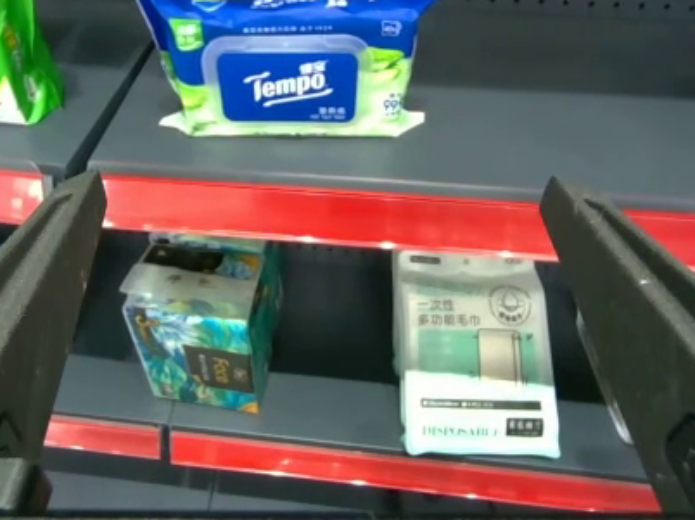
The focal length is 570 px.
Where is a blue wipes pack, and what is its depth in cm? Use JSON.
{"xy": [287, 64], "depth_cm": 39.0}
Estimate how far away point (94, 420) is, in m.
0.732
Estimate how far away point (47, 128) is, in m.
0.460
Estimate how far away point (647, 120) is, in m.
0.448
